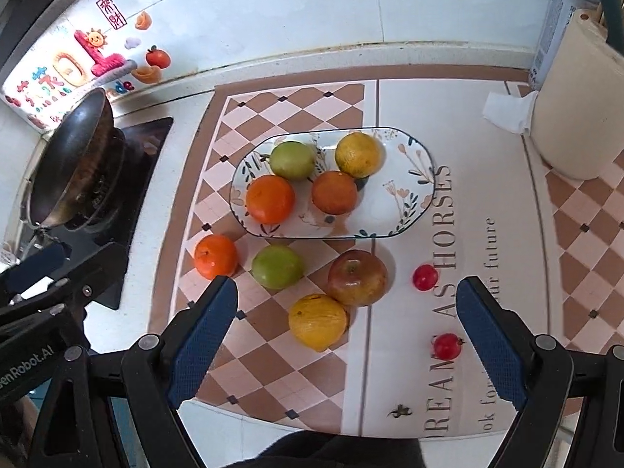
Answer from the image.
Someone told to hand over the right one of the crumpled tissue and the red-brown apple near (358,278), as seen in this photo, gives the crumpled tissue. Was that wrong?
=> no
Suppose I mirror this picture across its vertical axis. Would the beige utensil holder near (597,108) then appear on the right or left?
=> left
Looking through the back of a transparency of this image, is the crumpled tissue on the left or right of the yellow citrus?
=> left
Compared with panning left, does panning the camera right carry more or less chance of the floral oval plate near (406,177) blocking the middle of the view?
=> more
